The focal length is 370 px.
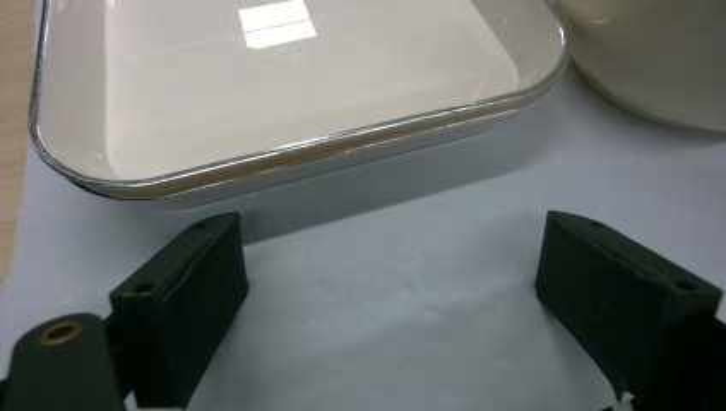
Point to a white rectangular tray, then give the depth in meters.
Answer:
(291, 84), 0.144 meters

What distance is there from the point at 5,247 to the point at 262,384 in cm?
9.5

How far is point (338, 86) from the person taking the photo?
14.3 cm

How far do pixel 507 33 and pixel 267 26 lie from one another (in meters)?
0.101

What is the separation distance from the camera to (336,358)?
104 millimetres

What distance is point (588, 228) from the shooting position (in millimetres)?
83

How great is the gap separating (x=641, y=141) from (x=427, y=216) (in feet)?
0.302

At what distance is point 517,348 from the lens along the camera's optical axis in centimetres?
10.7

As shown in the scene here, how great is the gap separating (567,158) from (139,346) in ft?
0.469

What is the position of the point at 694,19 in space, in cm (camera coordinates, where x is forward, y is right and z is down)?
(10.9, 9.8, -5.5)

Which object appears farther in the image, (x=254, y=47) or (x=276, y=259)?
(x=254, y=47)

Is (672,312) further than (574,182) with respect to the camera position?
No

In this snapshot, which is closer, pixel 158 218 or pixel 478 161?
pixel 158 218

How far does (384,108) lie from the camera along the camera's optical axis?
5.54 inches

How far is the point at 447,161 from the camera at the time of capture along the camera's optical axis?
135 mm

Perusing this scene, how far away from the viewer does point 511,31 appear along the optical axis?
0.152 m

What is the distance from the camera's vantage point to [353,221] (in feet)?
0.406

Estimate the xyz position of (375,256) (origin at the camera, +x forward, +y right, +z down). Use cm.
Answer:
(11.9, 0.4, 1.6)
